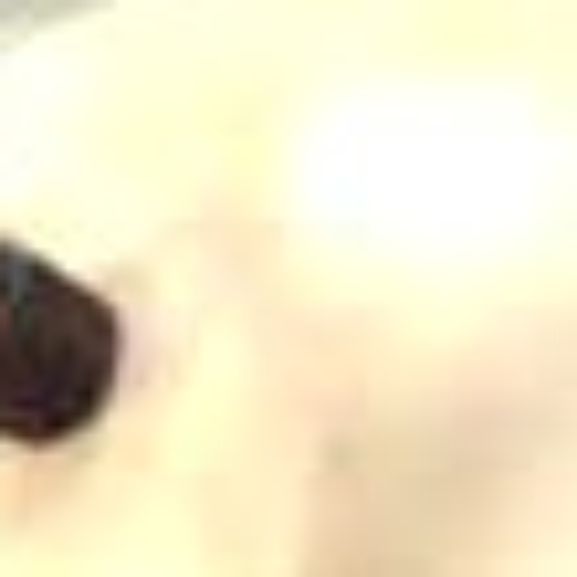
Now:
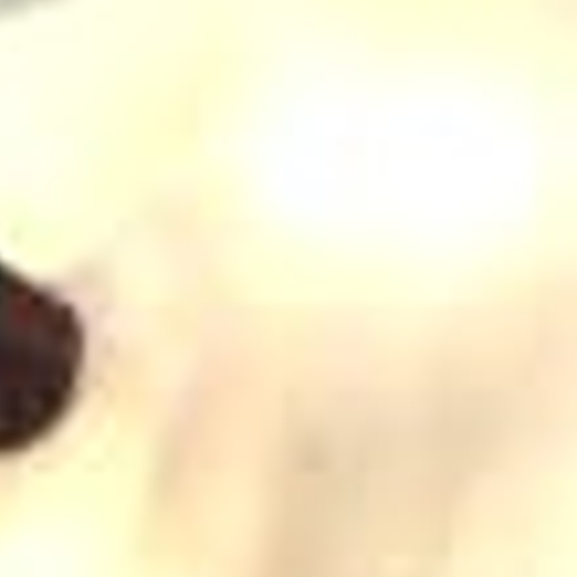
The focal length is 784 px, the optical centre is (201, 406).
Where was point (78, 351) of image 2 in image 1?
[118, 349]
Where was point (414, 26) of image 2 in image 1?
[451, 45]
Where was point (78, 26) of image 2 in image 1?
[121, 33]
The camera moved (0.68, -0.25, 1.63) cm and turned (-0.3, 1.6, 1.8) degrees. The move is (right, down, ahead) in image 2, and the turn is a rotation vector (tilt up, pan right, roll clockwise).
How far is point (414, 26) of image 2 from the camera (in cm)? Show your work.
In image 1: (451, 45)
Lens distortion: too large to triangulate
Estimated depth ≈ 43.7 cm
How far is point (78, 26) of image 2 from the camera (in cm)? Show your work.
In image 1: (121, 33)
Lens distortion: too large to triangulate
Estimated depth ≈ 66.7 cm
